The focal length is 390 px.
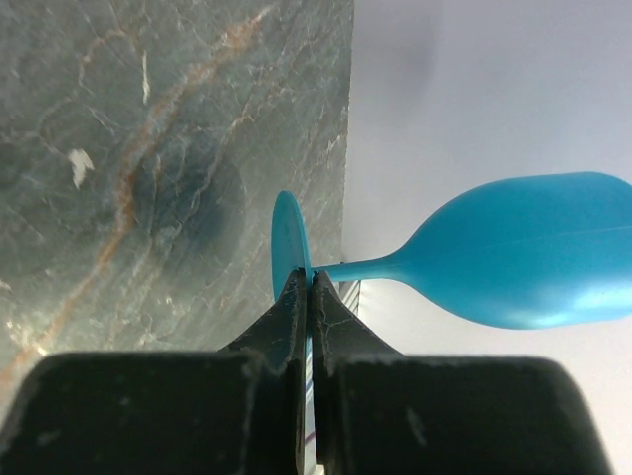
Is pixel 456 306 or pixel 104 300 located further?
pixel 456 306

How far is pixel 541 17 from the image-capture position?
218 millimetres

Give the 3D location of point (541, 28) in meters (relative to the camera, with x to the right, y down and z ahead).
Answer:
(0.130, -0.120, 0.222)

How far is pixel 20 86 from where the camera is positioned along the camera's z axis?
9.2 centimetres

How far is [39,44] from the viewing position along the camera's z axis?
92 millimetres

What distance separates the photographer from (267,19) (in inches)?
6.35

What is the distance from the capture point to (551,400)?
0.032 m

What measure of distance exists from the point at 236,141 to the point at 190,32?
0.168ft

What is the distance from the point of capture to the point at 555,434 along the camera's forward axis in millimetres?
30

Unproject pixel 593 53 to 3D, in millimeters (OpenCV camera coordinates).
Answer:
(157, -104, 218)

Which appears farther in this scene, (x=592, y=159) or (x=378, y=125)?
(x=378, y=125)

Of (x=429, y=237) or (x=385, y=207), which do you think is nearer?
(x=429, y=237)

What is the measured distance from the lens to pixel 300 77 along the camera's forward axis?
0.656 ft

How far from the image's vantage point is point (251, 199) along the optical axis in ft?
0.660

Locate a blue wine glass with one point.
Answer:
(525,253)

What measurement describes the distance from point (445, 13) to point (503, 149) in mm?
102

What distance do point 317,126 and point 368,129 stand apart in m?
0.092
